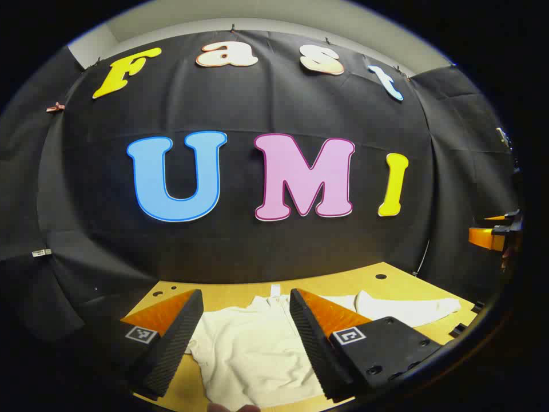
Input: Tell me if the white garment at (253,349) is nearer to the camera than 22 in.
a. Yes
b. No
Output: a. Yes
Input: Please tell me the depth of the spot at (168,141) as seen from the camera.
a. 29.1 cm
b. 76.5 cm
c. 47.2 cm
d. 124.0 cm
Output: c. 47.2 cm
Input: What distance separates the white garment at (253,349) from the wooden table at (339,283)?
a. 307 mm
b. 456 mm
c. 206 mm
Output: b. 456 mm
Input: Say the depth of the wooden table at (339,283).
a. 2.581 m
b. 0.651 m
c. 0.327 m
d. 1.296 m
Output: b. 0.651 m
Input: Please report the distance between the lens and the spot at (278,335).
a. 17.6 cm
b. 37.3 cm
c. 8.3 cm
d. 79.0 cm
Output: b. 37.3 cm
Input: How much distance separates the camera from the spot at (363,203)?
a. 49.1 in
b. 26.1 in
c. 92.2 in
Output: b. 26.1 in
